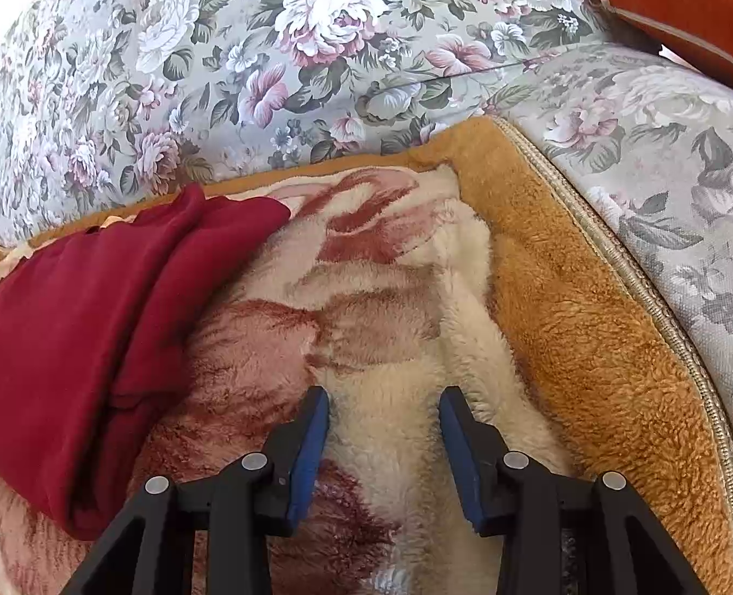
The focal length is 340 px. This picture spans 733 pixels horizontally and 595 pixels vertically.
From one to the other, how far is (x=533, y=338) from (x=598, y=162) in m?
0.119

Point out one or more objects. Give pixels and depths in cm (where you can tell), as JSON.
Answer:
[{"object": "orange cushion", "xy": [702, 10]}, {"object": "sofa", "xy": [278, 47], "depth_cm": 27.4}, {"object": "red garment", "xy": [65, 319]}]

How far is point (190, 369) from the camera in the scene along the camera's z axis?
0.435ft

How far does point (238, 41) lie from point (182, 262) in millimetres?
309

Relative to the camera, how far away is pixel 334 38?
267mm

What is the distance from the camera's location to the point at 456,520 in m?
0.080

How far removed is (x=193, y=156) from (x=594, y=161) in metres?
0.381

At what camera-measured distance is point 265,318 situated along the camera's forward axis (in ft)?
0.492

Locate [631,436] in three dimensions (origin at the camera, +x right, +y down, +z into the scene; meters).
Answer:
(0.073, 0.038, 0.066)

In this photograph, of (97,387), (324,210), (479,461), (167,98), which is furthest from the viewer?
(167,98)

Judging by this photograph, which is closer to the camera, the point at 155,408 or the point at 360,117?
the point at 155,408

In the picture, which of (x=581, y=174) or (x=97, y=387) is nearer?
(x=97, y=387)

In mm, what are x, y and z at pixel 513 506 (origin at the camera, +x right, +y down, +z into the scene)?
(33, 47, 60)

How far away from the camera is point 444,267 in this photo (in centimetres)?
15.9

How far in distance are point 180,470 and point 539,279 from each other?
0.161 meters

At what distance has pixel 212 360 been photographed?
0.135 m

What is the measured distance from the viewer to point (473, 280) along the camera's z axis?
0.486ft

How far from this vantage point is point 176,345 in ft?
0.419
